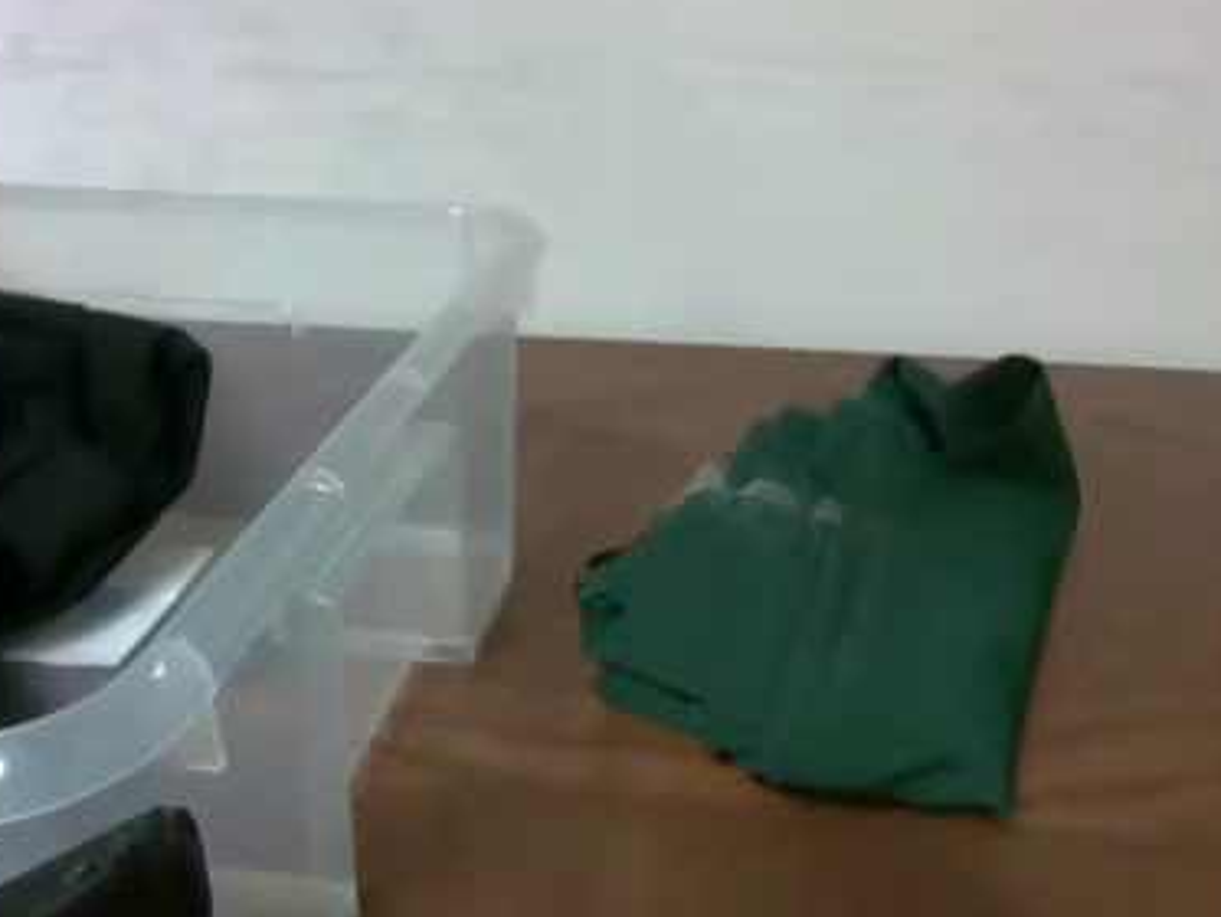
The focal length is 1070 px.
For the dark green cloth at (x=820, y=604), is its width over 7.3 cm? Write 1 for yes and 0 for no.
Answer:
1
Checking: how far is the container at (x=355, y=302) from my camera right now?
Answer:
I'd estimate 38.6 cm.
